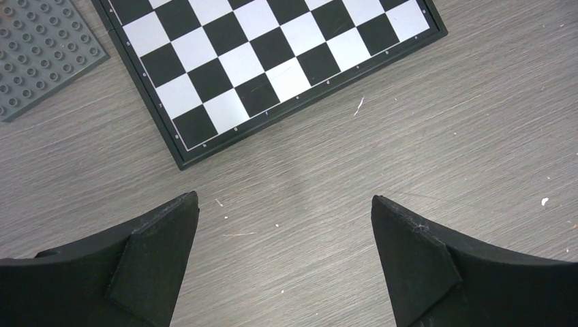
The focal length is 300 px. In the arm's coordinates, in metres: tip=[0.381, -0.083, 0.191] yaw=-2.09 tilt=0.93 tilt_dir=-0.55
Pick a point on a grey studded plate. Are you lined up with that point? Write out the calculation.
Grey studded plate: at (41, 55)
Where the gripper would land if lowered vertically: (279, 191)
Error right in the picture ~ -0.247 m
Error up in the picture ~ 0.141 m
Picture right, in the arm's axes = (cos(yaw), sin(yaw)) = (cos(-2.09), sin(-2.09)) = (-0.496, -0.868)
Picture up, in the arm's axes = (-sin(yaw), cos(yaw)) = (0.868, -0.496)
Move = error right * picture right + error up * picture up = -0.247 * (-0.496, -0.868) + 0.141 * (0.868, -0.496) = (0.245, 0.144) m
Target = tip + move = (0.381, -0.083) + (0.245, 0.144) = (0.626, 0.061) m
Length of the move = sqrt(0.245**2 + 0.144**2) = 0.284 m
Lined up (within 0.02 m)? 0.284 >= 0.02, so no
